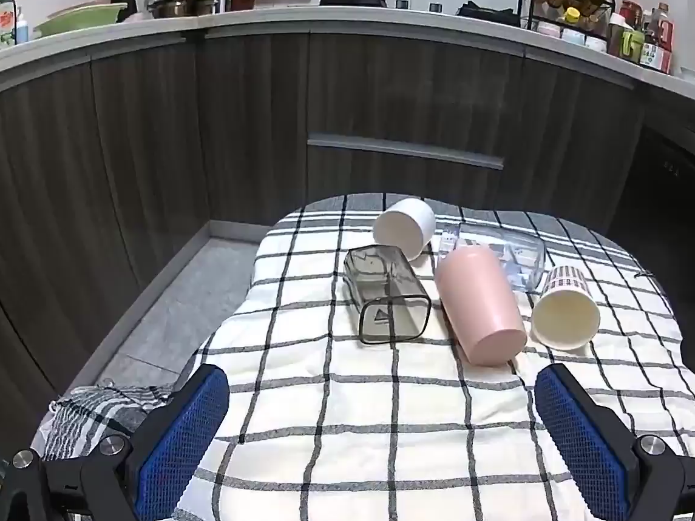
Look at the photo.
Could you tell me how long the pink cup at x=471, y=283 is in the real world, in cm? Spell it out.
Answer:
Twelve centimetres.
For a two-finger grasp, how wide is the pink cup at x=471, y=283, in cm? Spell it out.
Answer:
Seven centimetres.
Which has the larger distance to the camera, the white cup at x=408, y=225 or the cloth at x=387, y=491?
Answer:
The white cup.
